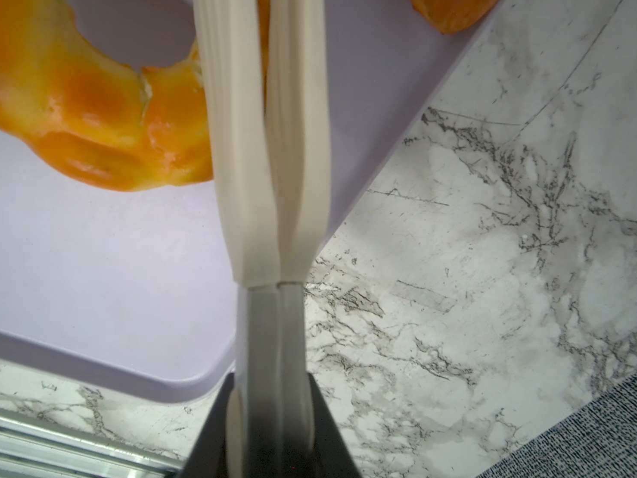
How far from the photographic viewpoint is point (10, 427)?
0.18 m

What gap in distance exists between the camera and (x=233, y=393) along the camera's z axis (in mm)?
78

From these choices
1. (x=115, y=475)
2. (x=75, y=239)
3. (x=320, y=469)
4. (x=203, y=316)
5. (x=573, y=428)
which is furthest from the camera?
(x=573, y=428)

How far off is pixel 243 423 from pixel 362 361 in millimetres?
199

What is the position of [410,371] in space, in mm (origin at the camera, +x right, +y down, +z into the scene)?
(75, 105, 268)

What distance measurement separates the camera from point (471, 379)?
296mm

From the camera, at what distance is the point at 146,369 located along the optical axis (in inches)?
7.36

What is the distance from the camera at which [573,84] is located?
0.18 metres

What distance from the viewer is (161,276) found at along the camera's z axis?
15.8 centimetres

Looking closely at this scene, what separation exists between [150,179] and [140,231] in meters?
0.07

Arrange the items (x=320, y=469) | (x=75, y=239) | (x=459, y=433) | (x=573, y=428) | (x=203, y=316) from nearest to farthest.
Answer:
(x=320, y=469) < (x=75, y=239) < (x=203, y=316) < (x=459, y=433) < (x=573, y=428)

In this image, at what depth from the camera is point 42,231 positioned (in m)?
0.13

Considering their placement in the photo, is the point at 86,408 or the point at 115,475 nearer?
the point at 86,408

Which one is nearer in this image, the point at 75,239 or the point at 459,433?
the point at 75,239

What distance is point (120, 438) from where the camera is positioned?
0.22 meters

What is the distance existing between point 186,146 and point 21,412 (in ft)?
0.79

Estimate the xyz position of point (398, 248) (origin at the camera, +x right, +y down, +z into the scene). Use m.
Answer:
(0.050, 0.005, 0.202)

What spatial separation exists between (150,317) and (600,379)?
0.43 meters

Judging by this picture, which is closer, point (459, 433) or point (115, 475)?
point (115, 475)

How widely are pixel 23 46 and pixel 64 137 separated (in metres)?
0.02

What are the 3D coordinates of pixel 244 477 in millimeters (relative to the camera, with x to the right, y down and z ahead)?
(-15, 44, 58)

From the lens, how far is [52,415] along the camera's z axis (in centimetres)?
19.0

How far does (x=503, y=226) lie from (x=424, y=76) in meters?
0.12
